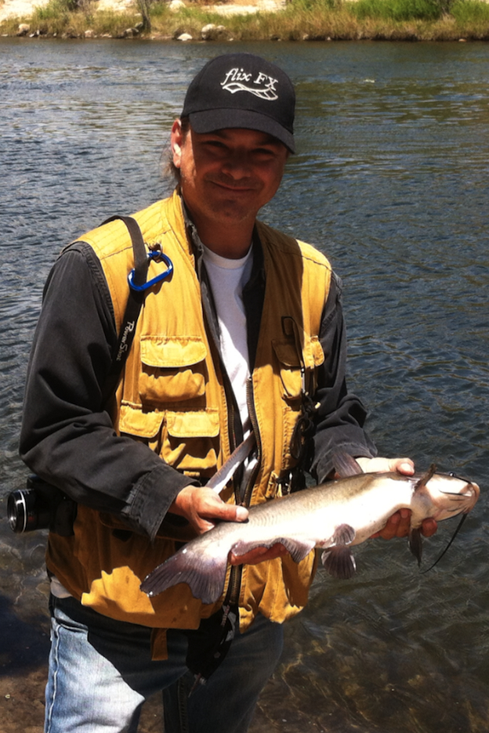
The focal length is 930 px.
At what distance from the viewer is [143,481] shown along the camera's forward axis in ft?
8.21

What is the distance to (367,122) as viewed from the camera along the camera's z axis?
1992 centimetres

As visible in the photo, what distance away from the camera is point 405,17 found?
133ft

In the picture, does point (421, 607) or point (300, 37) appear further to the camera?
point (300, 37)

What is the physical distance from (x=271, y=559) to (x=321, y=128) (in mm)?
17795

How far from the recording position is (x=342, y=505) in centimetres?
268

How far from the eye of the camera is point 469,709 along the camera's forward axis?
459 cm

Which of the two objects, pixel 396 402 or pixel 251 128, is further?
pixel 396 402

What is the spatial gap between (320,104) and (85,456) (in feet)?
68.4

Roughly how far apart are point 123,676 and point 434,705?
8.16ft

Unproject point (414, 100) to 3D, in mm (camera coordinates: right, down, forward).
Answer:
(4055, -6359, 22172)

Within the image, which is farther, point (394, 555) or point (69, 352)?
point (394, 555)

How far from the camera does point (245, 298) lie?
112 inches

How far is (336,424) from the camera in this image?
9.86 ft

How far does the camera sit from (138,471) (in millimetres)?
2502

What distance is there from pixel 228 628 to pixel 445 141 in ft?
53.2

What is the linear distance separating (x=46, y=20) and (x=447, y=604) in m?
51.7

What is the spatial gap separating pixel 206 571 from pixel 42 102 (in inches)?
888

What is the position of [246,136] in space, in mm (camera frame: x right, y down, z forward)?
(6, -674, 2719)

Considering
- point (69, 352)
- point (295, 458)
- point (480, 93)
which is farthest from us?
point (480, 93)

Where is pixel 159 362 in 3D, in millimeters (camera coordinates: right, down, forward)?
(-240, -10, 2615)

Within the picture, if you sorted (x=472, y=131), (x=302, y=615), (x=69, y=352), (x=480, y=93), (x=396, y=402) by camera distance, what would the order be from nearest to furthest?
(x=69, y=352) < (x=302, y=615) < (x=396, y=402) < (x=472, y=131) < (x=480, y=93)

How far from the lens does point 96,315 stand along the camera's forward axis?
2494 millimetres
